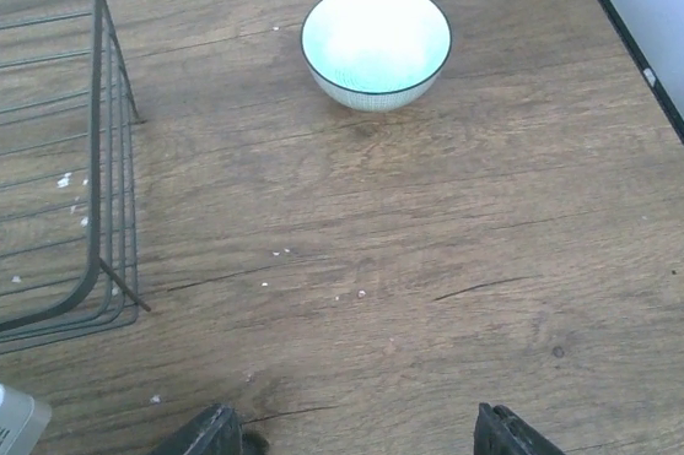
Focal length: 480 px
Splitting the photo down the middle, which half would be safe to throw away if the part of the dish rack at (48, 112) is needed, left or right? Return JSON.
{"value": "right"}
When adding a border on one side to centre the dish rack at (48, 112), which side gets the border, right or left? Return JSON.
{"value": "left"}
